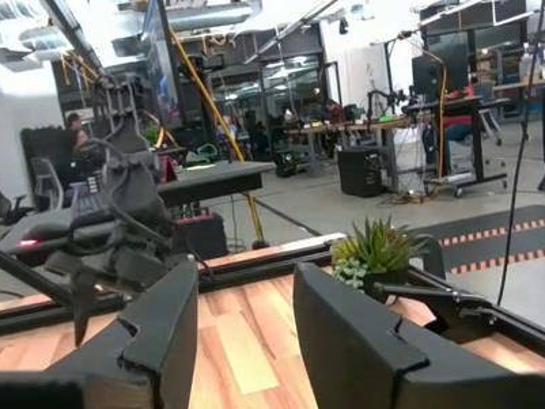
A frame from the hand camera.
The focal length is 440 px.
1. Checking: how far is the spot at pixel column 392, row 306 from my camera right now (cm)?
63.9 cm
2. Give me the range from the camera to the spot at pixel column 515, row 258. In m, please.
2.877 m
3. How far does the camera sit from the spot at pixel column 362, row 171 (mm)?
4840 mm
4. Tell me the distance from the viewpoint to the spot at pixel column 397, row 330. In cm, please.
7.2 cm
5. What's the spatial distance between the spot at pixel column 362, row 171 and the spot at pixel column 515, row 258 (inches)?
84.3 in
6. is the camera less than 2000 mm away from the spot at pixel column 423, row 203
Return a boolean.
false
